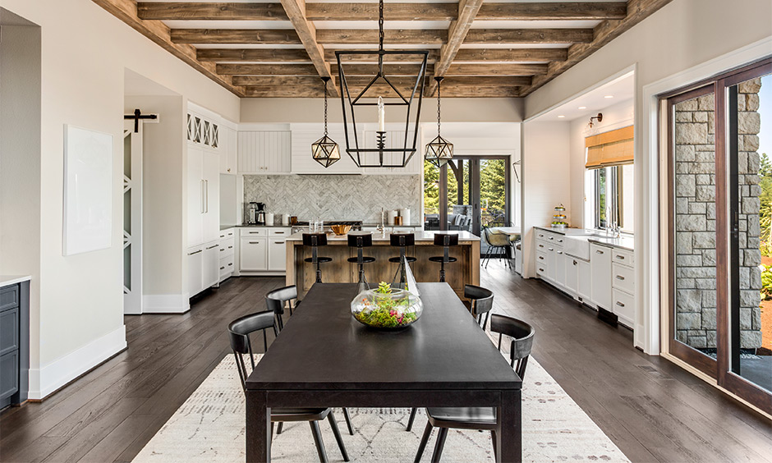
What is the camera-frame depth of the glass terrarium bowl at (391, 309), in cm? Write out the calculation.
Edges: (350, 308), (423, 308)
Real span across the view ≈ 35.2 cm
Span in the image = 423 - 350 = 73 px
Focal length ≈ 430 px
Depth = focal length * real span / span in the image = 430 * 35.2 / 73 = 207.3 cm
